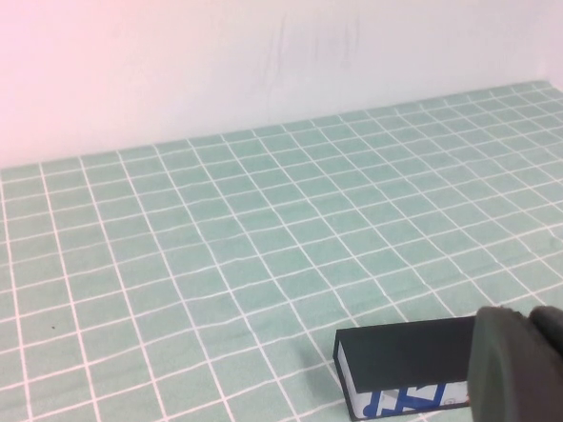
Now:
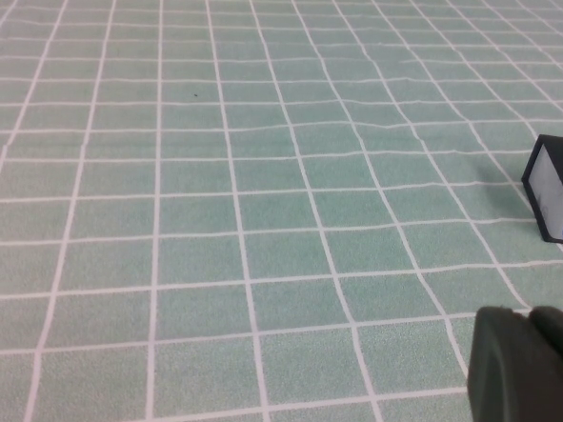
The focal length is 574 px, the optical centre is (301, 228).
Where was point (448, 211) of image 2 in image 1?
[279, 410]
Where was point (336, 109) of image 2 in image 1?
[180, 312]
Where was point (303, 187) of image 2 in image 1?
[160, 416]
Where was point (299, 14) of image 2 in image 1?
[136, 195]
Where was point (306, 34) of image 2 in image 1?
[146, 222]
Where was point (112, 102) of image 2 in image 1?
out of view
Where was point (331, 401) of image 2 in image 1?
out of view
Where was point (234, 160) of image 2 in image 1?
[98, 400]
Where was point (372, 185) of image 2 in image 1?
[218, 396]
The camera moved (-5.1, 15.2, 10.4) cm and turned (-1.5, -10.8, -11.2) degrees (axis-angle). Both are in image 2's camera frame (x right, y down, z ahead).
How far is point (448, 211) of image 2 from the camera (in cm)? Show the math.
Same point in image 1: (279, 410)
Lens distortion: small
With the camera's turn undone = (279, 410) rotated by (1.5, 10.8, 11.2) degrees = (353, 397)
Parallax in y = 397 - 211 = 186 px
Pixels from centre = 397 - 228 = 169 px
Depth = (focal length × move down - pixels from centre × move ahead) / parallax = (574 × 15.2 - 169 × 10.4) / 186 = (8724.8 - 1757.6) / 186 = 6967.2 / 186 = 37.5 cm
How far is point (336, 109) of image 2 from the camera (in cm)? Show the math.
Same point in image 1: (180, 312)
Lens distortion: small
With the camera's turn undone = (180, 312) rotated by (1.5, 10.8, 11.2) degrees = (277, 281)
Parallax in y = 281 - 109 = 172 px
Pixels from centre = 281 - 228 = 53 px
Depth = (focal length × move down - pixels from centre × move ahead) / parallax = (574 × 15.2 - 53 × 10.4) / 172 = (8724.8 - 551.2) / 172 = 8173.6 / 172 = 47.5 cm
